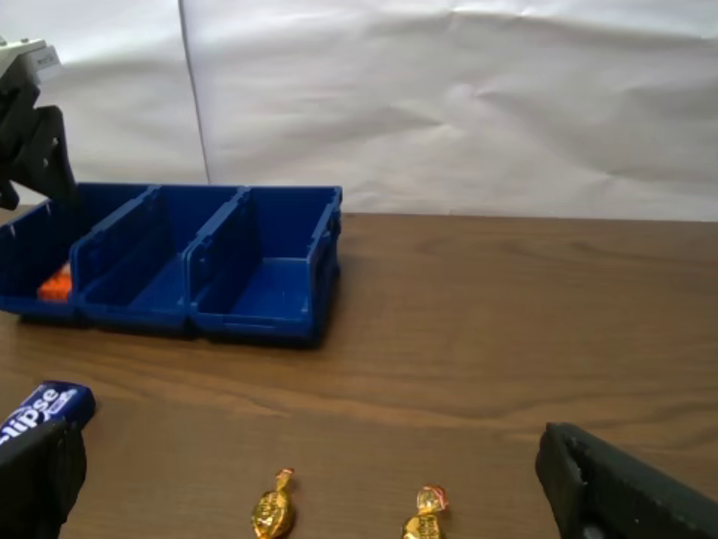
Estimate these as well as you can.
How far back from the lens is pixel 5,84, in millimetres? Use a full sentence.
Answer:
Pixel 5,84 appears at a camera distance of 331 millimetres.
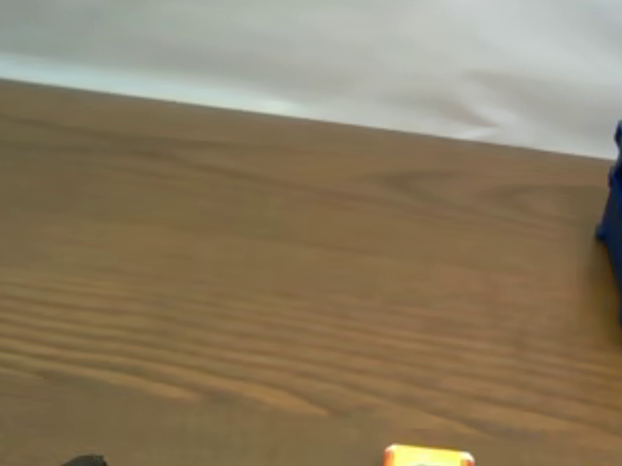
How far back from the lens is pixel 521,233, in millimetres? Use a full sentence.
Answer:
Pixel 521,233 appears at a camera distance of 464 millimetres.
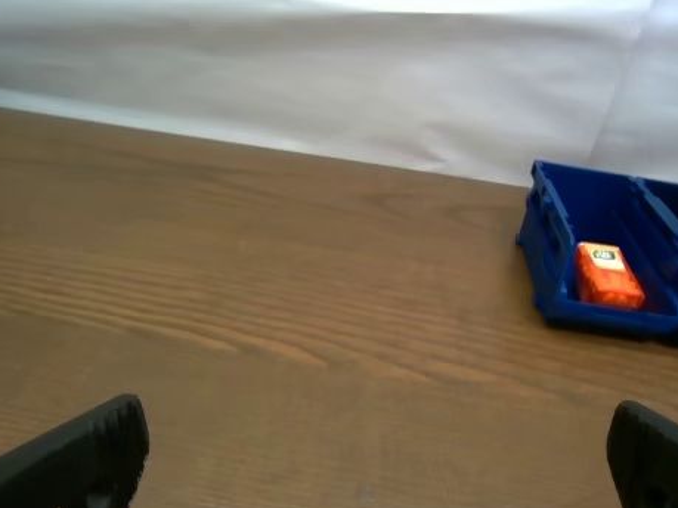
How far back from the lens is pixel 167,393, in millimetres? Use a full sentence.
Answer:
Pixel 167,393 appears at a camera distance of 298 millimetres.
